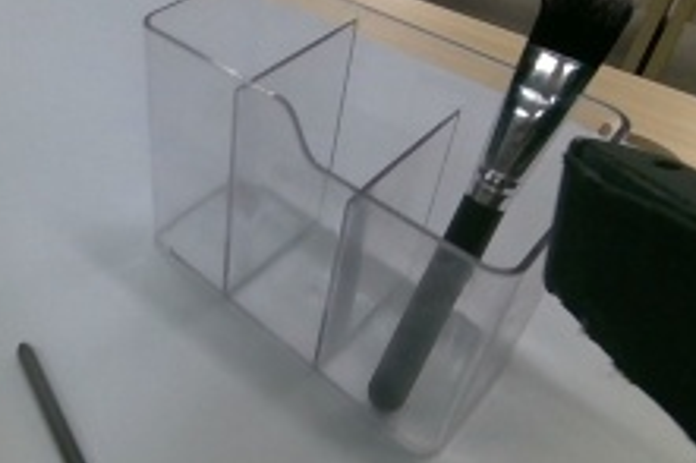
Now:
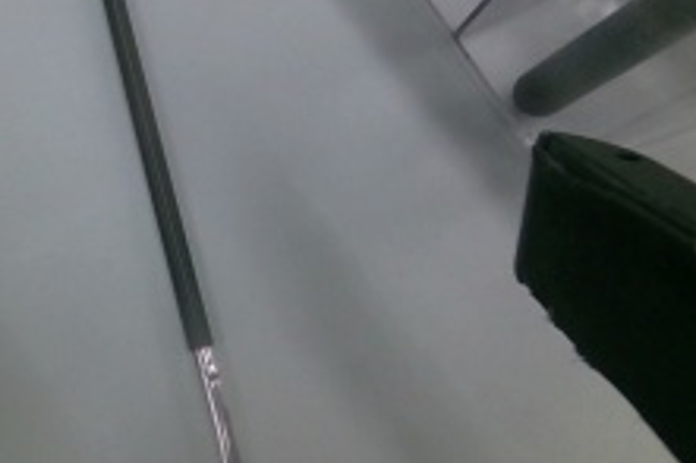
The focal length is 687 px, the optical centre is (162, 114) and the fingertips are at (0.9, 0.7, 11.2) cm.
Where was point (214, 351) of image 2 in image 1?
out of view
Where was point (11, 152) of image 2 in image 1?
out of view
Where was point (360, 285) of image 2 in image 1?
out of view
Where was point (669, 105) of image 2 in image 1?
[465, 371]
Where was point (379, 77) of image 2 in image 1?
[269, 408]
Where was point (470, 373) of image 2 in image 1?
out of view
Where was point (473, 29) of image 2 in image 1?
[325, 358]
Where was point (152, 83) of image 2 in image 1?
[87, 453]
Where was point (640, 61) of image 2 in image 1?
[433, 344]
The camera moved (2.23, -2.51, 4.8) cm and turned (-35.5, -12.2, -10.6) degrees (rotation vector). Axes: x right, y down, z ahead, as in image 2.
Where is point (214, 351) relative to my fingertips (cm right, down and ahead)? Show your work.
Same point in image 1: out of view, so can't triangulate
Estimated depth ≈ 15.9 cm
Right of the camera = (x - centre x) · depth / focal length = (214 - 162) · 15.9 / 687 = 1.2 cm
Down from the camera = (y - centre y) · depth / focal length = (351 - 114) · 15.9 / 687 = 5.5 cm
From the fingertips = (right, down, depth) - fingertips = (1.2, 5.5, 15.9) - (0.9, 0.7, 11.2) = (0.3, 4.8, 4.7) cm
If I closed now, would that point be between the fingertips? no
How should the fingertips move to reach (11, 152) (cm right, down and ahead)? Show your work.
Same point in image 1: out of view, so can't triangulate
Estimated depth ≈ 17.6 cm
Right of the camera = (x - centre x) · depth / focal length = (11 - 162) · 17.6 / 687 = -3.9 cm
Down from the camera = (y - centre y) · depth / focal length = (152 - 114) · 17.6 / 687 = 1.0 cm
From the fingertips = (right, down, depth) - fingertips = (-3.9, 1.0, 17.6) - (0.9, 0.7, 11.2) = (-4.8, 0.3, 6.4) cm
If I closed now, would that point be between the fingertips? no
